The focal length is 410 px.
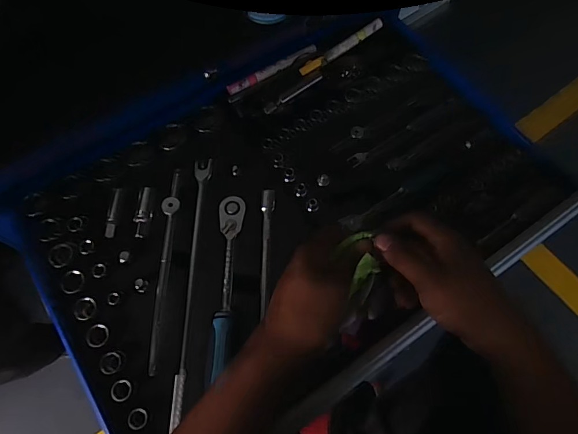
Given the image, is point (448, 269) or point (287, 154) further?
point (287, 154)

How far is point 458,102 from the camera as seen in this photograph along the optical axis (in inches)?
22.30

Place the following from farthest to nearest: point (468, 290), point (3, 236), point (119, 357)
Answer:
point (3, 236), point (119, 357), point (468, 290)

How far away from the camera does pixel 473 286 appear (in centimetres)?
33.2

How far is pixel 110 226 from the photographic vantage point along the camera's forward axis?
19.31 inches

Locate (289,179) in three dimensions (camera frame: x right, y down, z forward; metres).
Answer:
(0.000, -0.048, 0.519)

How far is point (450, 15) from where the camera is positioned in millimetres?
547

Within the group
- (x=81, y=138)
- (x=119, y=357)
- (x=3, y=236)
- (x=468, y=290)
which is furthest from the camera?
(x=81, y=138)

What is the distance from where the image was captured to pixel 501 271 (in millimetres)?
450

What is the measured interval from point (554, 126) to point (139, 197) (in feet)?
1.675

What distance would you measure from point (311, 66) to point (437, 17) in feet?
0.608

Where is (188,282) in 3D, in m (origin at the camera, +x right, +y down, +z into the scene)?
(-0.116, 0.076, 0.471)

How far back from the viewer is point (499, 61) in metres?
0.528

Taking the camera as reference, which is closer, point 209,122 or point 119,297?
point 119,297

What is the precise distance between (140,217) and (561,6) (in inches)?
21.48

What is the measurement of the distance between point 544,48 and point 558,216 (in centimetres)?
20.0

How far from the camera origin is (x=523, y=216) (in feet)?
1.640

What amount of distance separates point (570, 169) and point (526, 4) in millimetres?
204

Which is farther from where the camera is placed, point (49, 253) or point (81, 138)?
point (81, 138)

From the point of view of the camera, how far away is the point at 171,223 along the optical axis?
0.495 metres

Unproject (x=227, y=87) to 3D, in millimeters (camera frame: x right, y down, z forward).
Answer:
(-84, -177, 556)

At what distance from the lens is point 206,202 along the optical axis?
50.6 cm

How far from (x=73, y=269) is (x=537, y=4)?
614 millimetres
